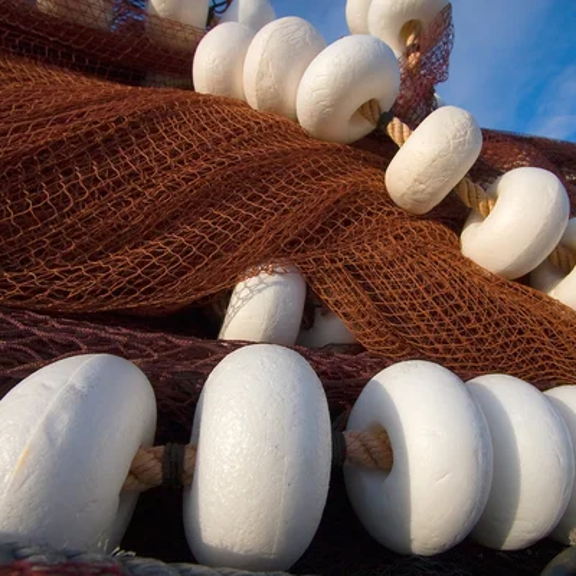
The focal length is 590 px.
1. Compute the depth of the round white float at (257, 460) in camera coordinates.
Approximately 0.507 meters
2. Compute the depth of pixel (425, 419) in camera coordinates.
Approximately 0.573 meters
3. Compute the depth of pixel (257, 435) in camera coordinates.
Approximately 0.513 meters
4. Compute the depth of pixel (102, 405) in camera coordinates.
Approximately 0.506 meters
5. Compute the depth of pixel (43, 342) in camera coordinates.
Approximately 0.662 meters
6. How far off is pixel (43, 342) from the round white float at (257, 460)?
Approximately 0.311 meters
